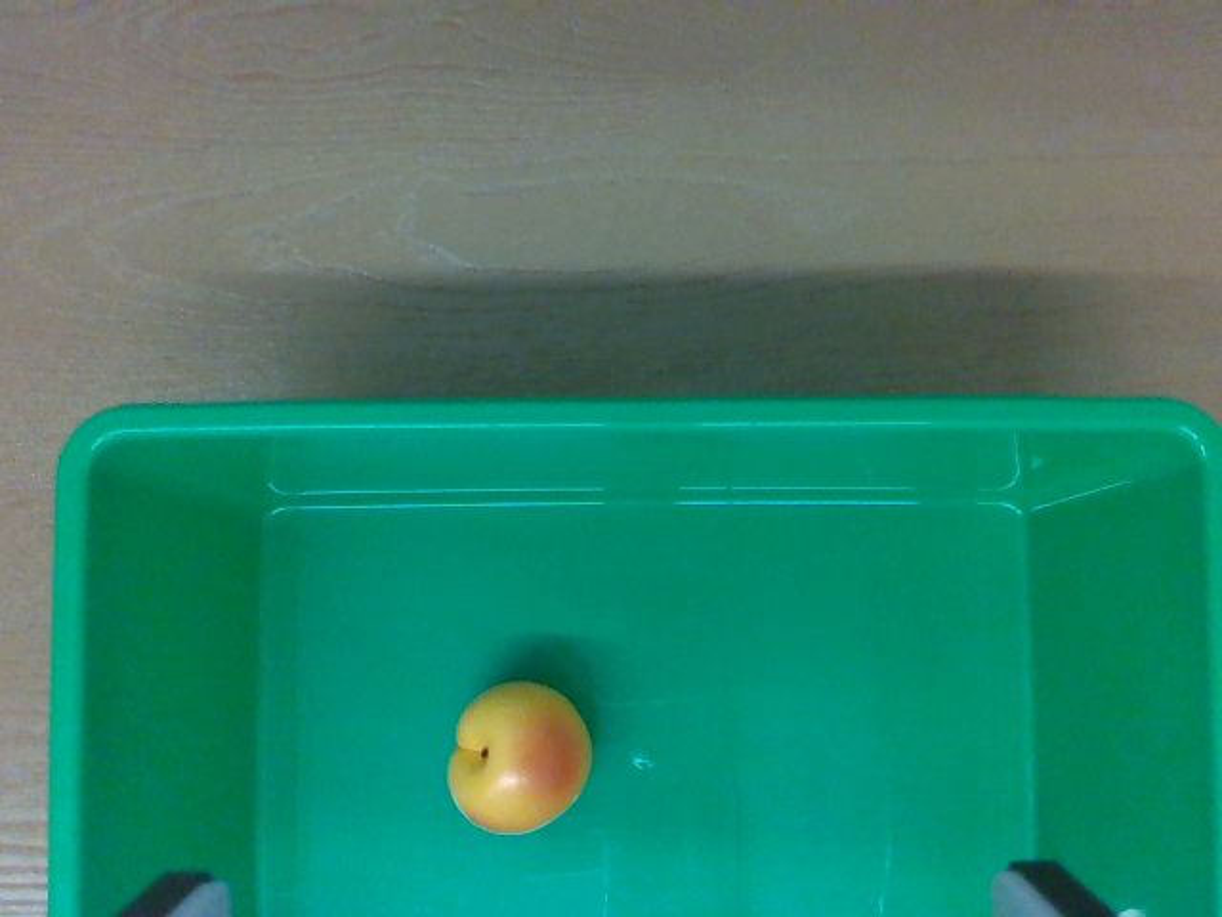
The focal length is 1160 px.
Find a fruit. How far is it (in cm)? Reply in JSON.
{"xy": [524, 755], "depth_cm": 46.9}
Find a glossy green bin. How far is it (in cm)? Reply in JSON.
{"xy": [884, 650], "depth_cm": 52.5}
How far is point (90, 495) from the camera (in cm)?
40.7
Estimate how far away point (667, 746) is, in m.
0.523
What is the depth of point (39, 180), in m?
0.545
